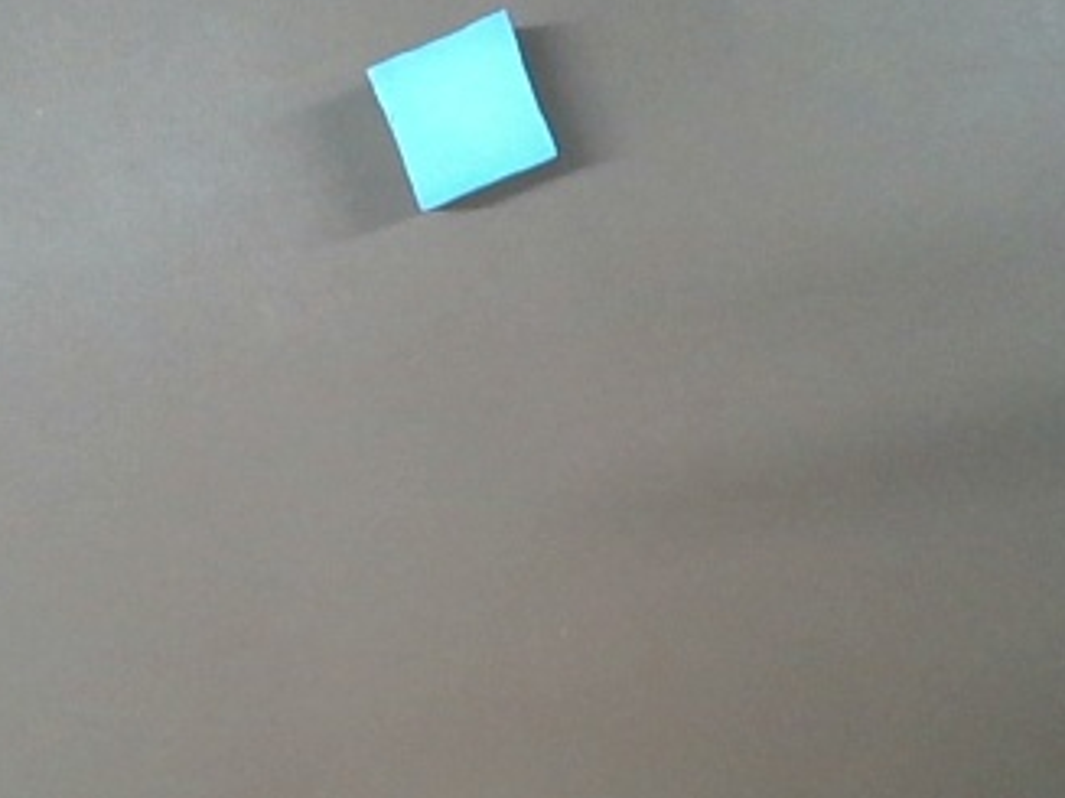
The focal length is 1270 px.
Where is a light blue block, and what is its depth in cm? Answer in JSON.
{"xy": [457, 92], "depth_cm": 51.0}
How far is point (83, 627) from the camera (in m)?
0.64
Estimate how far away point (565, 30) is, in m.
0.55
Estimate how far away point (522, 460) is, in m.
0.60
